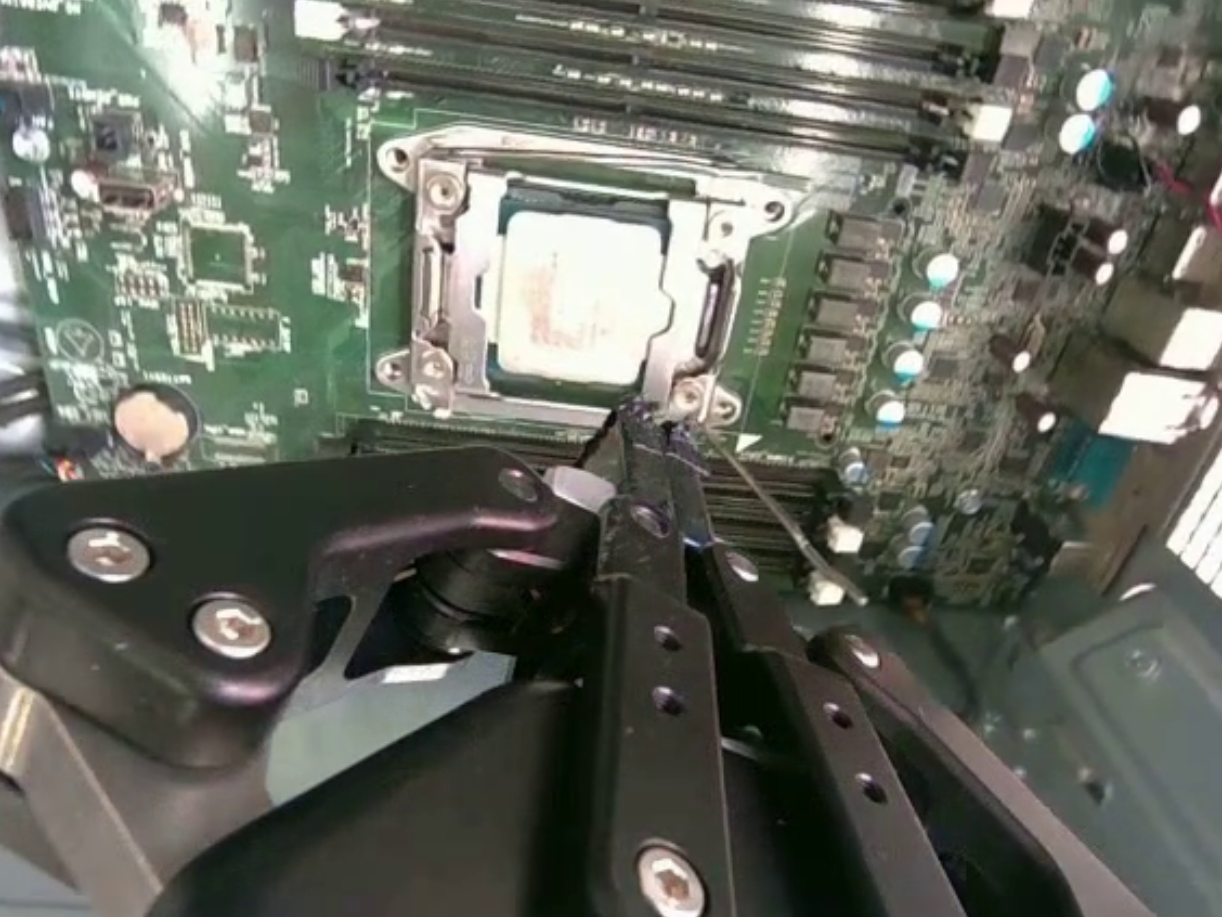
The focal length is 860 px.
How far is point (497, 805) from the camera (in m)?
0.070
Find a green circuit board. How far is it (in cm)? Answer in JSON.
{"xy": [217, 222], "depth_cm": 21.5}
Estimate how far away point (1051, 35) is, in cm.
19.6
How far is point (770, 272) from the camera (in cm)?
22.4
